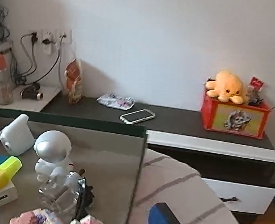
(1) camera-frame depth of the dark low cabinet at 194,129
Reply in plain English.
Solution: It's about 113.3cm away.
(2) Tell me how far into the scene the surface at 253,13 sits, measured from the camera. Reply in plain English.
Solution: Approximately 107.9cm.
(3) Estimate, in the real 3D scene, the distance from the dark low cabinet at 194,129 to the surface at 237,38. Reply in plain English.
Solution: 51.4cm or so.
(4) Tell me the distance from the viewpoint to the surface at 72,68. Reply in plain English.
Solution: Looks like 120.1cm.
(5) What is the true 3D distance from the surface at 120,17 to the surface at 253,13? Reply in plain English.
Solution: Somewhere around 68.7cm.
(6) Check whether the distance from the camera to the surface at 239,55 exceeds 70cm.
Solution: yes
